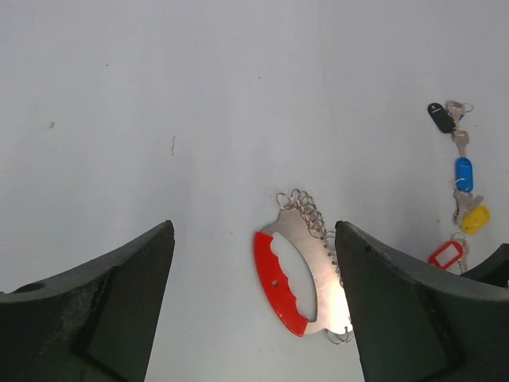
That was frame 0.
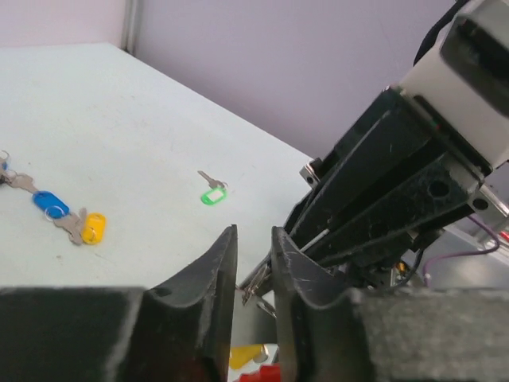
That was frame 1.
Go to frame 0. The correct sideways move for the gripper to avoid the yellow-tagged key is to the left.
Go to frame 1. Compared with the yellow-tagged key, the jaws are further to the right in the image.
